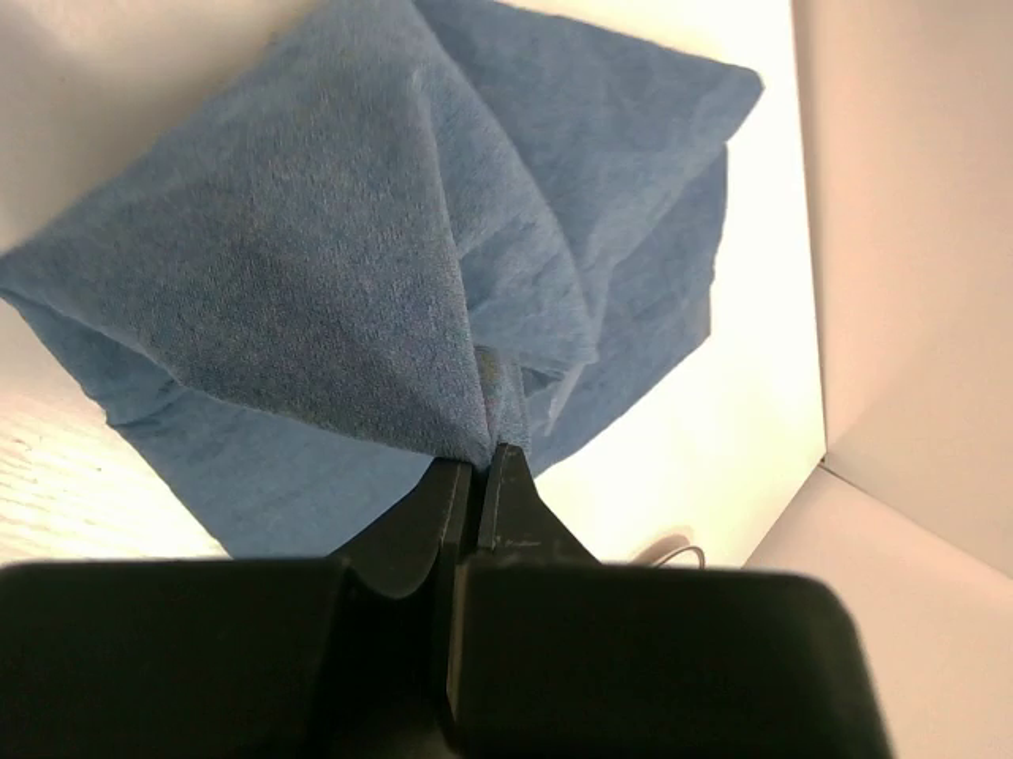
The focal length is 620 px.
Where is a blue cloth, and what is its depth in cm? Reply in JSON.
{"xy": [325, 309], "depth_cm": 15.3}
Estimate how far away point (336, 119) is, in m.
0.181
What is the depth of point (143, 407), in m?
0.232
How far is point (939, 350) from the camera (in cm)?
56.9
